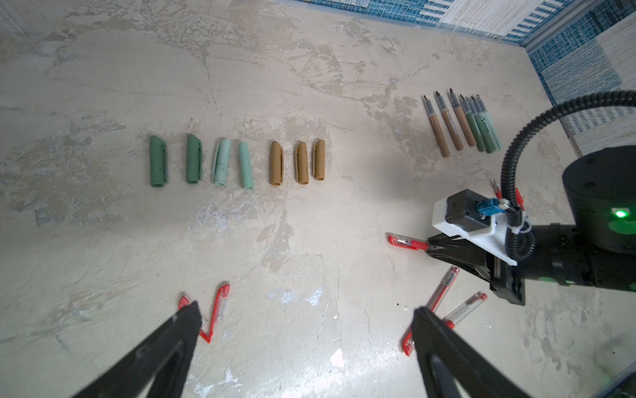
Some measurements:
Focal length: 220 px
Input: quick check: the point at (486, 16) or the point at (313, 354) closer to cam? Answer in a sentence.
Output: Of the point at (486, 16) and the point at (313, 354), the shallower in depth is the point at (313, 354).
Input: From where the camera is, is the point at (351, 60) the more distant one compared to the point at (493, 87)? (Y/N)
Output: N
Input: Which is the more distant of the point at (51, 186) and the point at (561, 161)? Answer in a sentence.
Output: Seen from the camera, of the point at (51, 186) and the point at (561, 161) the further one is the point at (561, 161).
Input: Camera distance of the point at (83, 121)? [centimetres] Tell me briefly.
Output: The depth of the point at (83, 121) is 25.7 cm.
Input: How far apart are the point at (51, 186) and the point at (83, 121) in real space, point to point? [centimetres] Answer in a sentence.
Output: The direct distance between the point at (51, 186) and the point at (83, 121) works out to 7.5 cm.
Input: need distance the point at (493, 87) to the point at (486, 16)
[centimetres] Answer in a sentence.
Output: A string stretched from the point at (493, 87) to the point at (486, 16) would measure 18.6 cm.
